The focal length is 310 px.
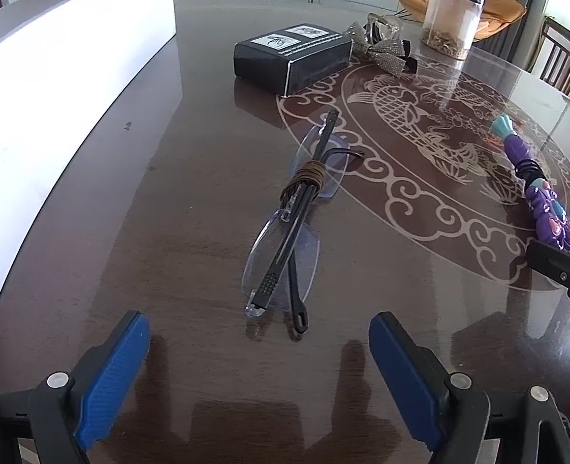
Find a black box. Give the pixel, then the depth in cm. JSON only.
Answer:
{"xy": [292, 54], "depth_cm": 21.3}

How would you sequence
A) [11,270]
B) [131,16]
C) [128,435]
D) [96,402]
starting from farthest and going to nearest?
[131,16]
[11,270]
[128,435]
[96,402]

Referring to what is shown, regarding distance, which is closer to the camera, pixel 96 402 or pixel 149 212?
pixel 96 402

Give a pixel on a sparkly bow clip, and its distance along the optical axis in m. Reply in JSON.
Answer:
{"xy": [384, 49], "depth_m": 0.278}

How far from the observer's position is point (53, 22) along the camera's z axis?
0.115 m

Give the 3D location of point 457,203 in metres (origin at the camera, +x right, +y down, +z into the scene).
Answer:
(0.115, -0.019, 0.185)

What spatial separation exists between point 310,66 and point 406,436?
0.827 ft

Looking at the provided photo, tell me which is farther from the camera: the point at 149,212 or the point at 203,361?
the point at 149,212

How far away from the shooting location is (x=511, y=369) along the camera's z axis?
12.3 centimetres

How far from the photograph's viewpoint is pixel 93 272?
13.2 centimetres

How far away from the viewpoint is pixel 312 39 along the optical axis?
0.776 ft

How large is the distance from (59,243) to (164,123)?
111 millimetres

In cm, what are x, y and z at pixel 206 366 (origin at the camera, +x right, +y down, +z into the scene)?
(-3.1, 5.4, 11.6)

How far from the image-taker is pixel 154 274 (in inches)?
5.37

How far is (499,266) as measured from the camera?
16.0cm

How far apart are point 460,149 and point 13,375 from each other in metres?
0.328

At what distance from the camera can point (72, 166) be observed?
0.563 feet

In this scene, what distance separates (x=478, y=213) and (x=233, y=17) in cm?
39.3

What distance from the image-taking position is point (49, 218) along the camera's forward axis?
0.146 metres

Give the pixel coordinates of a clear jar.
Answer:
(449, 18)
